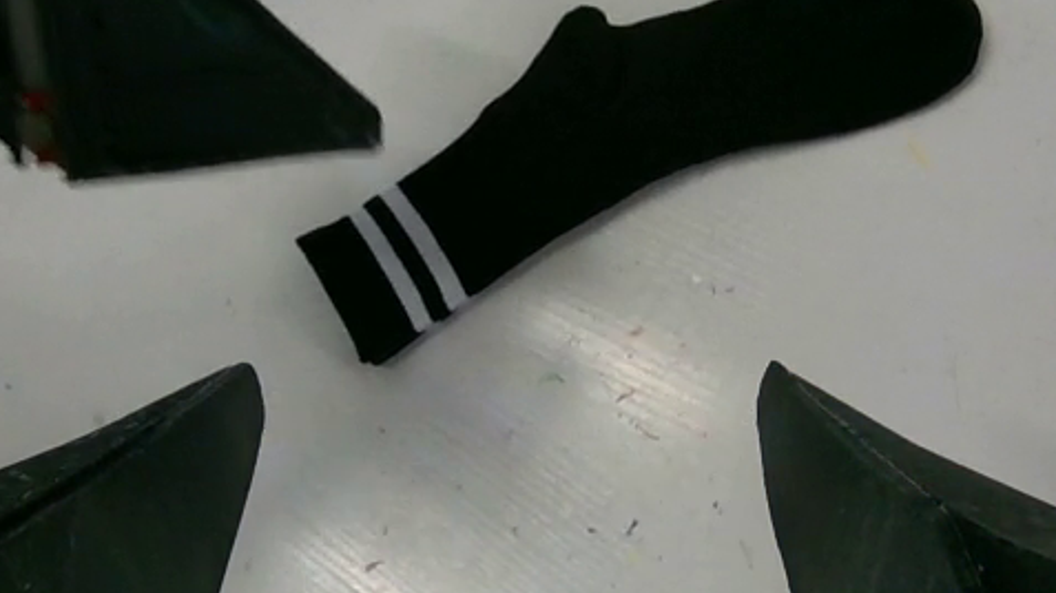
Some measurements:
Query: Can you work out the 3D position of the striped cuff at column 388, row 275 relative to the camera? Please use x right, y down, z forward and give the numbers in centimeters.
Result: (-6.7, -0.4, 39.6)
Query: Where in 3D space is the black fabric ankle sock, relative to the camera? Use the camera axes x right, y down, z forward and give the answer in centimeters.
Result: (12.8, -10.0, 37.0)
